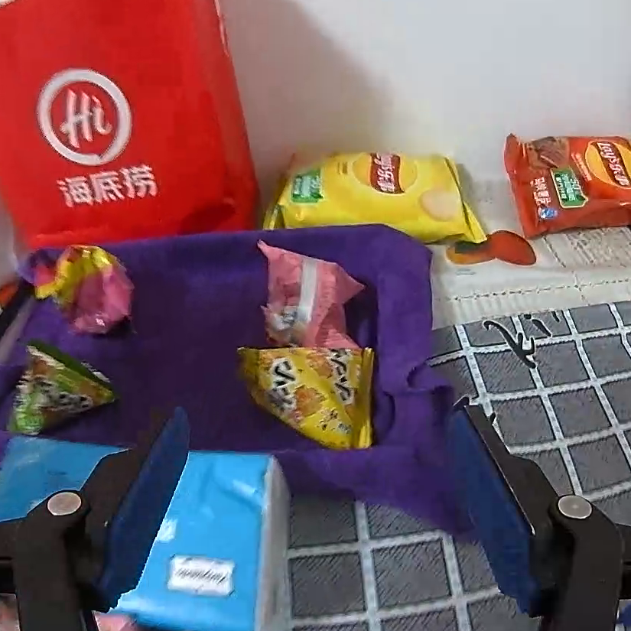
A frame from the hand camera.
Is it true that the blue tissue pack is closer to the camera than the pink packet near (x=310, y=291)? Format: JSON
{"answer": "yes"}
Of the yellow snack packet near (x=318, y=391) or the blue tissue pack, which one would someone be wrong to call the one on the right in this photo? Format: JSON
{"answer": "the blue tissue pack"}
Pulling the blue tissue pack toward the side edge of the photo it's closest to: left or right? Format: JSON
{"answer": "left"}
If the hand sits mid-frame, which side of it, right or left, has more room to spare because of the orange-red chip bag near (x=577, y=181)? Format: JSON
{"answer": "left"}
